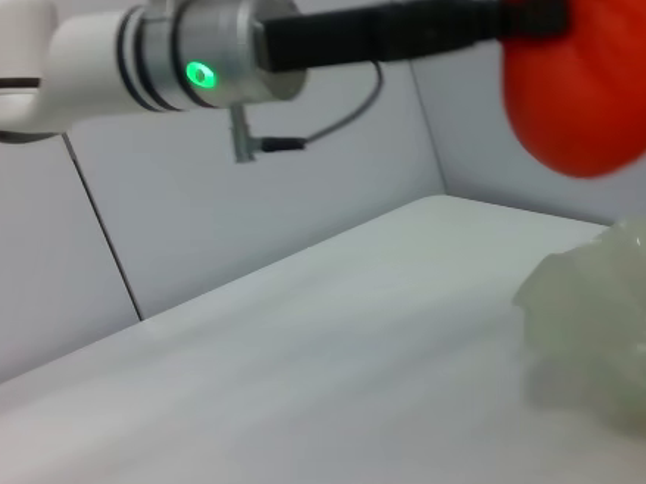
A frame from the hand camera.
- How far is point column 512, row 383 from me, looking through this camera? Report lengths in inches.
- Approximately 21.5 inches.
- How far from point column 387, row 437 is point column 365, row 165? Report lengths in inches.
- ~19.0 inches
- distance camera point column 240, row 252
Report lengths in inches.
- Estimated at 37.0 inches.
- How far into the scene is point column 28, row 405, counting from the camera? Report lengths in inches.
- Depth: 30.3 inches.
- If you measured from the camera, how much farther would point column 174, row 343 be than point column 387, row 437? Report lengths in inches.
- Estimated 10.6 inches.
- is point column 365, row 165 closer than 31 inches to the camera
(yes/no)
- no
